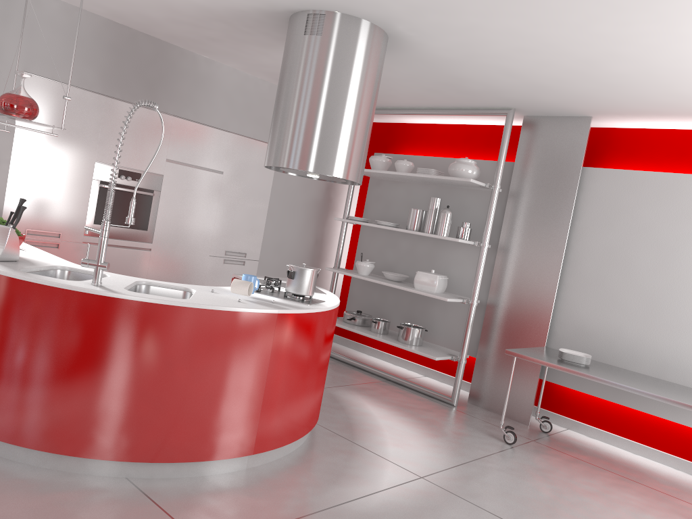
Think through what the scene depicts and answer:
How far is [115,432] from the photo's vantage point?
2.80m

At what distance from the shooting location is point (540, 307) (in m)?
5.02

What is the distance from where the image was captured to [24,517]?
93.9 inches

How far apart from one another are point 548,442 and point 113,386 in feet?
11.0

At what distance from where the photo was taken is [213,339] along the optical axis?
9.55 feet

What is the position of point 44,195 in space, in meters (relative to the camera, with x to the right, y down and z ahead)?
(-2.25, -0.48, 4.47)

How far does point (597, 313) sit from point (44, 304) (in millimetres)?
3954

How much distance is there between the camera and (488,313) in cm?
534

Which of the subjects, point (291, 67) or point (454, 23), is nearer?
point (454, 23)

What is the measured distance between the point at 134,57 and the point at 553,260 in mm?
3784

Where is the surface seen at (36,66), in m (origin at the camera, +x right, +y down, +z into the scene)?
(-2.21, -1.38, 4.28)

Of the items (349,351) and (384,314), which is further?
(349,351)

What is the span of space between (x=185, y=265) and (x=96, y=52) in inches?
75.4

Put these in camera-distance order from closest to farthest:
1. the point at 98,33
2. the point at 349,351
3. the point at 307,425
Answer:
the point at 307,425, the point at 98,33, the point at 349,351

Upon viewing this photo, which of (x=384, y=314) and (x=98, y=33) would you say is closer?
(x=98, y=33)

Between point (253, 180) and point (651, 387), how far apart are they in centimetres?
384

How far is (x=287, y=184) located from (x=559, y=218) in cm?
269

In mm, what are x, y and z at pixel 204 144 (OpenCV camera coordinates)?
(-1272, -1035, 5385)

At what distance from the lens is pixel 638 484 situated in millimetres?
4068

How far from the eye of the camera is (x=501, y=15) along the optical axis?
123 inches

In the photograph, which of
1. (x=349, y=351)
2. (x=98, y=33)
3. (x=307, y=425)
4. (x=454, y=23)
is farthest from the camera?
(x=349, y=351)

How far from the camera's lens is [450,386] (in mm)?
5915

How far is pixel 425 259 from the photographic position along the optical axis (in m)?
5.92
